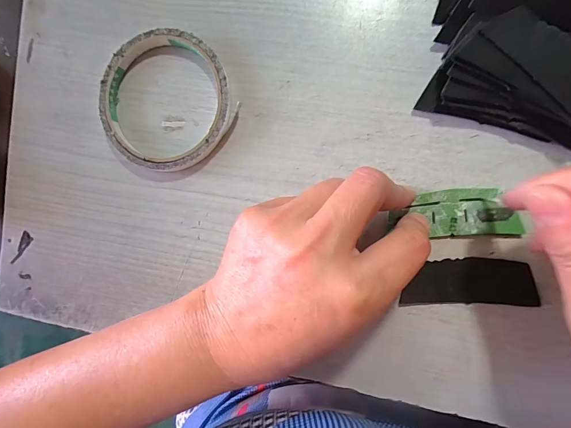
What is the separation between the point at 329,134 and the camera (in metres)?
0.21

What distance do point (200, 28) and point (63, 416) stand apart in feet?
0.80

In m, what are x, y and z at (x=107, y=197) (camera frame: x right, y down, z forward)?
(-0.123, -0.011, 0.225)

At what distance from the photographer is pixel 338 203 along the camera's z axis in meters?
0.15

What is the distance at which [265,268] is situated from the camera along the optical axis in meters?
0.15

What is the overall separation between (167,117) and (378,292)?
173 mm

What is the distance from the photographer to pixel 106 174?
22.6 centimetres

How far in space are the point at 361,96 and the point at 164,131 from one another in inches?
5.11

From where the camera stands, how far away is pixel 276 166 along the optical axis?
0.703ft

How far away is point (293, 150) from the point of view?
8.40 inches

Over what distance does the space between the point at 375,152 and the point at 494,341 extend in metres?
0.13

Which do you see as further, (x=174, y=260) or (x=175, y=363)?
(x=174, y=260)

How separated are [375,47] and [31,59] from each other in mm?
235

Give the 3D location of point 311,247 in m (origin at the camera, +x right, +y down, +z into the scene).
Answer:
(0.011, 0.014, 0.144)

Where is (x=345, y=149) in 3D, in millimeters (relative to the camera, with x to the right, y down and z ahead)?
(37, -40, 209)

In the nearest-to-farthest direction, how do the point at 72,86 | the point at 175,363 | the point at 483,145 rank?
the point at 175,363
the point at 483,145
the point at 72,86

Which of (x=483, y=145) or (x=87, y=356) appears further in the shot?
(x=483, y=145)

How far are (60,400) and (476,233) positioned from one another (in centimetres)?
25.1

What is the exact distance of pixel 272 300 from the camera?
0.15 m

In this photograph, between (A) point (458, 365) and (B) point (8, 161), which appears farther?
(B) point (8, 161)

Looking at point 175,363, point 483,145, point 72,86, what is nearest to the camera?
point 175,363

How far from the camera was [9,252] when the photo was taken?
0.23 meters

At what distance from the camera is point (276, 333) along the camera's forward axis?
0.15 meters
